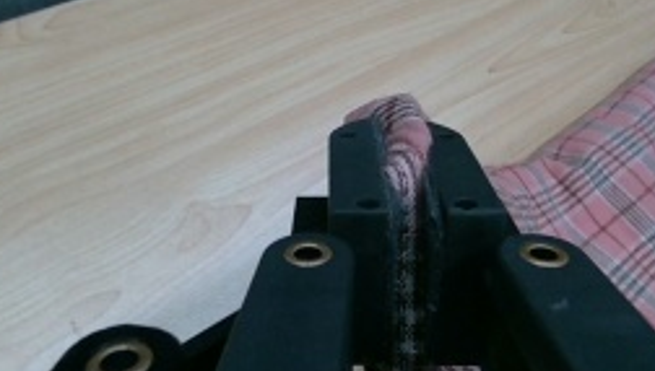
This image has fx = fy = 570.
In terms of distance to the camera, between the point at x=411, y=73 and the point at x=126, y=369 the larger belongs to the point at x=411, y=73.
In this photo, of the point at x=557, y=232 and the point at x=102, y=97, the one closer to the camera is the point at x=557, y=232.
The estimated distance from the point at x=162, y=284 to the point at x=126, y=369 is 18.5 cm.
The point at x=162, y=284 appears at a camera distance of 23.8 cm.
